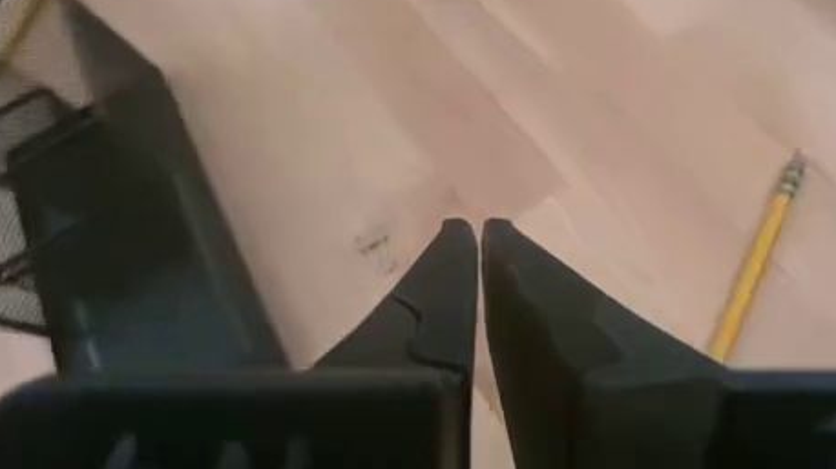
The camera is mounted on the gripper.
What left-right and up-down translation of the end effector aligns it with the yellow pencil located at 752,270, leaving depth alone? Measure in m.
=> 0.131 m right, then 0.082 m down.
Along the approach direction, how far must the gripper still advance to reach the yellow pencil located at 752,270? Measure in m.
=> 0.126 m.
